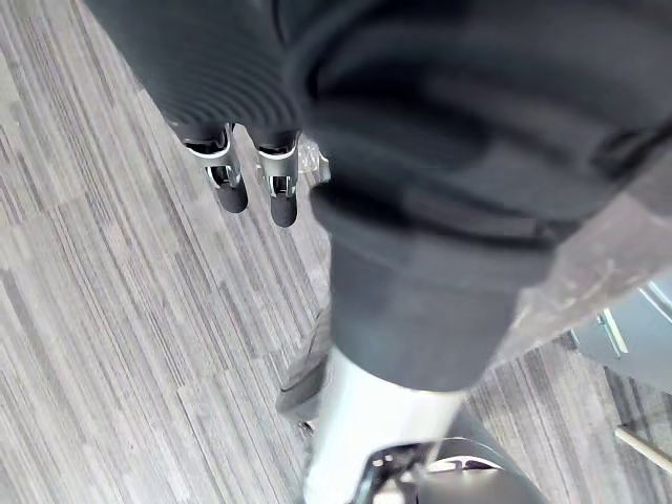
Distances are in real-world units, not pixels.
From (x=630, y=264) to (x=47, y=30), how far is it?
105.2cm

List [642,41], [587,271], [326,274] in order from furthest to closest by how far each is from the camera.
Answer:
[326,274], [587,271], [642,41]

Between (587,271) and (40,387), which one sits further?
(40,387)

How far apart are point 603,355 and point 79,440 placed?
1.10 meters

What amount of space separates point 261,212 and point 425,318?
636 millimetres

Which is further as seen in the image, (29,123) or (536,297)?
(29,123)

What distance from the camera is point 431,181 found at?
58 mm

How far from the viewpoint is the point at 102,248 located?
27.12 inches

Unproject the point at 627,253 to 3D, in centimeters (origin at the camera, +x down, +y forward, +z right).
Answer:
(-0.2, 8.4, 7.6)

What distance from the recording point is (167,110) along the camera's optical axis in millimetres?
98

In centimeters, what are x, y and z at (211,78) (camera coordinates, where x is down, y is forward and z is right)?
(-4.5, 7.9, -3.2)

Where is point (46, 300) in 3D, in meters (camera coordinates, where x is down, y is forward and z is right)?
(0.086, 0.701, -0.655)

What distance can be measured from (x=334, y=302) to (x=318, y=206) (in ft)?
0.09

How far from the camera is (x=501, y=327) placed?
7.5 cm

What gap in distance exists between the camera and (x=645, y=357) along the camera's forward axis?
0.46m

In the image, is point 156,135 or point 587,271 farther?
point 156,135

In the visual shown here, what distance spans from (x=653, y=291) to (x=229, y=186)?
0.49 metres

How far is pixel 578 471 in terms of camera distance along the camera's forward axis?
2.140ft

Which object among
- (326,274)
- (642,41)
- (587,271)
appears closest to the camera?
(642,41)

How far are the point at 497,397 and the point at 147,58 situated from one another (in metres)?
0.76

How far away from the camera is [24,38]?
2.213 feet

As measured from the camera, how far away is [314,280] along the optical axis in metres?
0.67

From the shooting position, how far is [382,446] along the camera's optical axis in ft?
0.30
